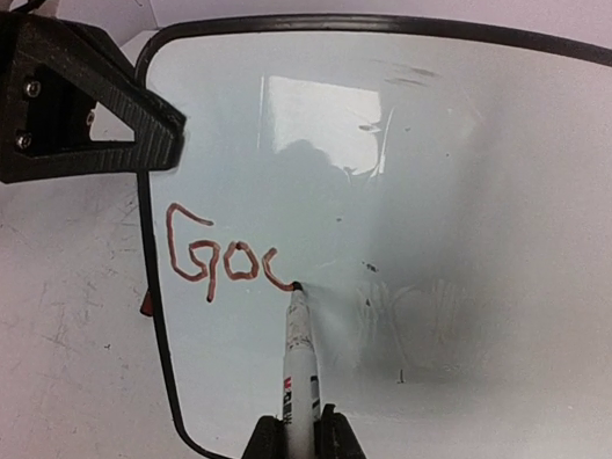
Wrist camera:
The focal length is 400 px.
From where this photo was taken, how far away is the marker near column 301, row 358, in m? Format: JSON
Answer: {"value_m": 0.111}
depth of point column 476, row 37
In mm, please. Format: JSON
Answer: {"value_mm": 103}
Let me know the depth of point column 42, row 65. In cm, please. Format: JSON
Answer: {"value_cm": 11.8}
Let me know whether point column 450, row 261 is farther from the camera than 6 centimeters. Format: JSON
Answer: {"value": true}
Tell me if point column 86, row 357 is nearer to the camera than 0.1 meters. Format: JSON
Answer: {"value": false}
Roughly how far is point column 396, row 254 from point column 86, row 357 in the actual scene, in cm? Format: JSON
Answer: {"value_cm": 25.8}
